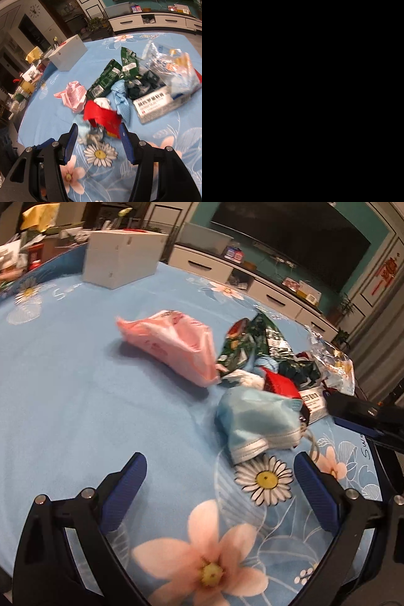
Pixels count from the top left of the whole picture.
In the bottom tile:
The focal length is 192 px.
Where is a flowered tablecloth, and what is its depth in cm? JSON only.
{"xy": [71, 395], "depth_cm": 14.2}
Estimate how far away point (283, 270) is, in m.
1.68
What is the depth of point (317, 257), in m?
1.45
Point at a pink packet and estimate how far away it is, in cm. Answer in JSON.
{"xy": [171, 345], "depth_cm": 17.0}
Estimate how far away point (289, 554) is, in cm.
13.1
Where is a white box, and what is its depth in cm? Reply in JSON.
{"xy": [118, 261], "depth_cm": 24.2}
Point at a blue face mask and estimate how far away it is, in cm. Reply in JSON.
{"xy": [258, 419], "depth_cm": 14.9}
